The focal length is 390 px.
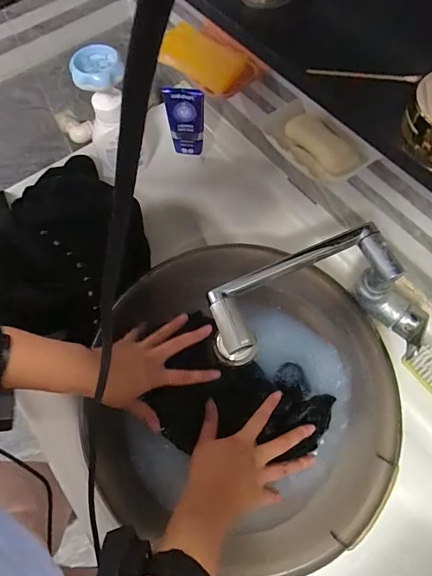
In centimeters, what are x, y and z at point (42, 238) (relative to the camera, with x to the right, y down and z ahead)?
(-23.1, -6.6, 52.2)

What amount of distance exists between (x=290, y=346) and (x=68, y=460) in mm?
338

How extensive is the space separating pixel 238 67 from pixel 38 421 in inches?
21.41

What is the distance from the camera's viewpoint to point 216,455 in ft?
1.474

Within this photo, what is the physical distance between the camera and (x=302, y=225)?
0.600 metres

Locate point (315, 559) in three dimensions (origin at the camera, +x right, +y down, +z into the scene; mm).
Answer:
(97, 266, 384)

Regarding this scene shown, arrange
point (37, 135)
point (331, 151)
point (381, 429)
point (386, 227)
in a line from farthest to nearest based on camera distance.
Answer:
point (37, 135)
point (386, 227)
point (331, 151)
point (381, 429)

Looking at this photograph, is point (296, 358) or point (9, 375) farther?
point (296, 358)

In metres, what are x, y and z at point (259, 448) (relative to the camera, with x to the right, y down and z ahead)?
(0.052, 0.194, 0.472)

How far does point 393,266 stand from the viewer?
1.303 ft

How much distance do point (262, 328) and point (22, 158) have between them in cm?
61.4

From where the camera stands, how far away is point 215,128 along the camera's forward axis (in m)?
0.691

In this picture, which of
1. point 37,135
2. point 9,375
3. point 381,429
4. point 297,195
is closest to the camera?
point 9,375

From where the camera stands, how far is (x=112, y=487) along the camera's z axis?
55.2 centimetres

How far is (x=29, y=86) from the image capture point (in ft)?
2.355

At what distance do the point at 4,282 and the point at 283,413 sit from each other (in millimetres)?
409

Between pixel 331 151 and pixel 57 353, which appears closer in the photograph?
pixel 57 353

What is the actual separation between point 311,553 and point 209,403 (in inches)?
7.57

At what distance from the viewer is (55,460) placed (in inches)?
20.28

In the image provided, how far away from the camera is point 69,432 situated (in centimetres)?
52.4

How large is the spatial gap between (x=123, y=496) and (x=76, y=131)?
0.680m

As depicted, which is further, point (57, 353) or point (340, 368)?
point (340, 368)

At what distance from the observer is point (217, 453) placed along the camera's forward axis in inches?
17.83
